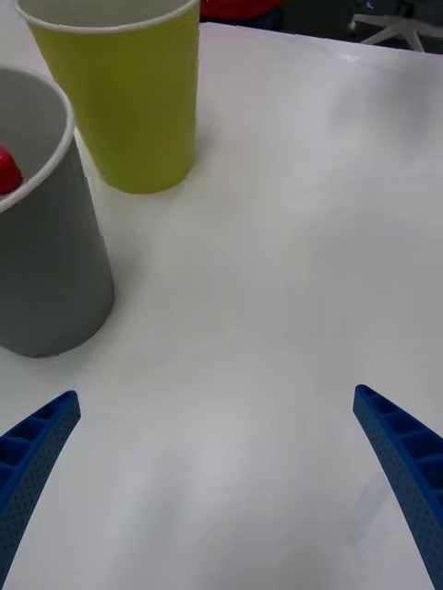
| the green bin @ [129, 102] observed depth | 16.3 in. |
| the gray bin @ [47, 250] distance from lens | 11.0 in. |
| distant one of the spot at [317, 490], the spot at [283, 191] | The spot at [283, 191]. |
| est. distance the gray bin @ [47, 250] to the green bin @ [129, 102] | 9.2 in. |
| distance from camera to the spot at [350, 17] | 84.7 in. |
| more remote of the spot at [31, 552] and the spot at [89, 153] | The spot at [89, 153]. |
| the spot at [88, 135] distance from viewpoint | 18.6 in. |
| depth of the spot at [261, 153] | 22.4 in. |
